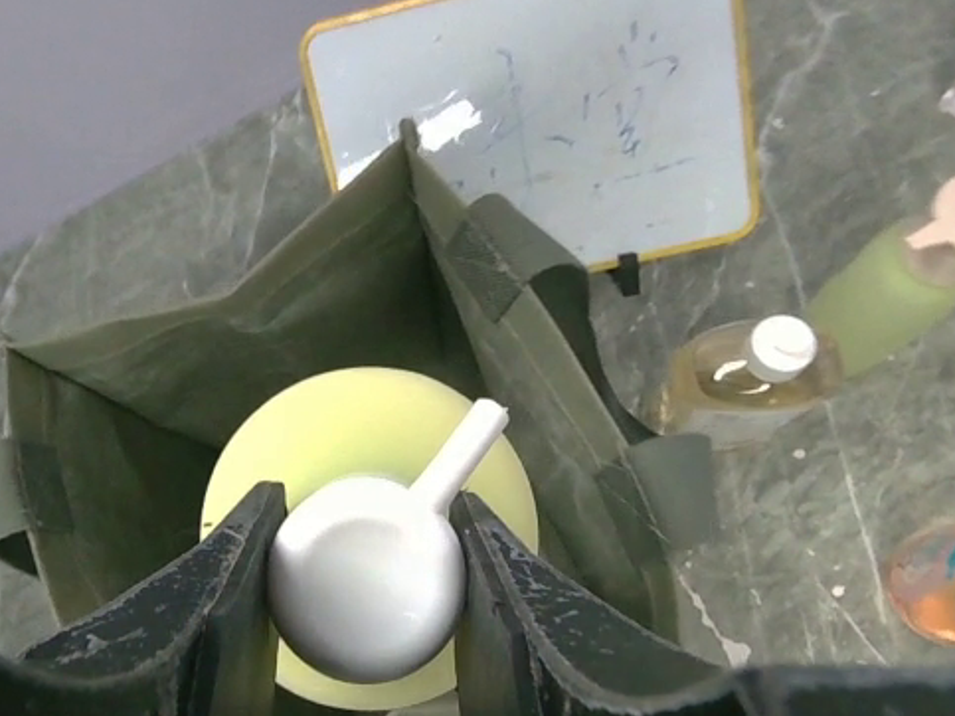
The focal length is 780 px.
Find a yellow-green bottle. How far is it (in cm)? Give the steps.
Pixel: (922, 266)
Edge pixels: (891, 228), (953, 307)
Apparent size = √((953 − 891)² + (307 − 228)²) = 100 px
Actual size ≈ 5.7 cm
Depth = focal length × actual size / apparent size = 780 × 5.7 / 100 = 44.5 cm
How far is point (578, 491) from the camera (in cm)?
32.6
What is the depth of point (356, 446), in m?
0.149
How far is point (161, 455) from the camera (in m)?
0.434
